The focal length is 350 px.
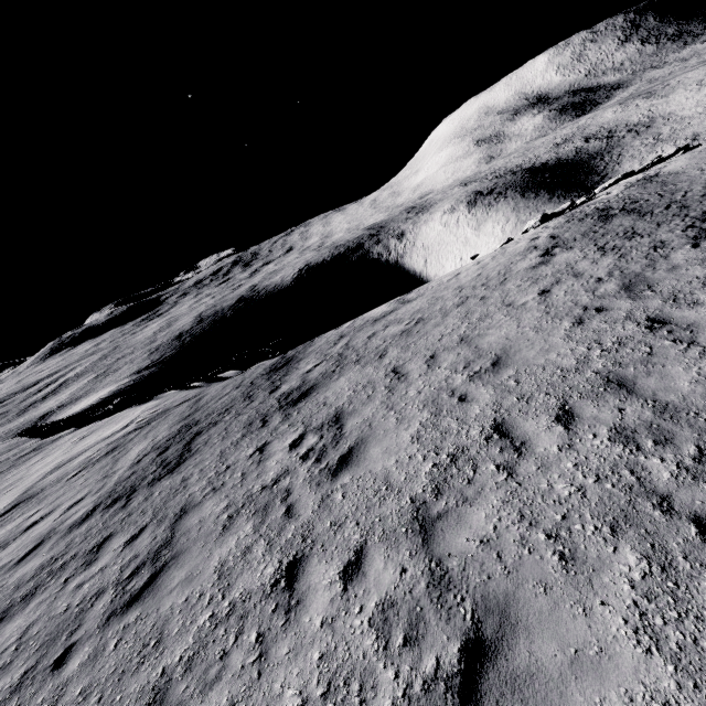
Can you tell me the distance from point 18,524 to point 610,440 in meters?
16.3

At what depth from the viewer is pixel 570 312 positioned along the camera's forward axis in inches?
344

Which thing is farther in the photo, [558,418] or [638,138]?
[638,138]

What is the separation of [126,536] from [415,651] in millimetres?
7342

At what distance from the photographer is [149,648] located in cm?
520

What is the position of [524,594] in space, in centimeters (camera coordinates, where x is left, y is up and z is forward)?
(-187, -263, 385)

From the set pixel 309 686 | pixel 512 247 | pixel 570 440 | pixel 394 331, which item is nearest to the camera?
pixel 309 686

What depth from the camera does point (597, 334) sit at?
749cm

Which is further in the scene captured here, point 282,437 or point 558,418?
point 282,437

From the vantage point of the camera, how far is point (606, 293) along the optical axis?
8.85 metres

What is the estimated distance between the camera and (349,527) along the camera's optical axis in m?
5.66

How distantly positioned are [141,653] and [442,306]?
11876 millimetres

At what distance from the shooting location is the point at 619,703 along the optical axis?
2889mm

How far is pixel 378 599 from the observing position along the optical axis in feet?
14.6

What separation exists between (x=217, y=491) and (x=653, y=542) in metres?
7.83

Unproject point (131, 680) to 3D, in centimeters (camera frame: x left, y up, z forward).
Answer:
(305, -451, 486)

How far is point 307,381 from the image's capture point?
1200 cm

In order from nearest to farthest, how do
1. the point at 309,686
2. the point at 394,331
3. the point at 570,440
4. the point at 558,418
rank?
the point at 309,686 < the point at 570,440 < the point at 558,418 < the point at 394,331

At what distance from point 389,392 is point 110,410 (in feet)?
69.9

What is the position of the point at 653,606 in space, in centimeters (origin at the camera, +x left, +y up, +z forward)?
(-283, -239, 333)

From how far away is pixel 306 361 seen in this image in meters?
14.1

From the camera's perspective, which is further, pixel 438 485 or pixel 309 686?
pixel 438 485

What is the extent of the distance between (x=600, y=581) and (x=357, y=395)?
649 centimetres
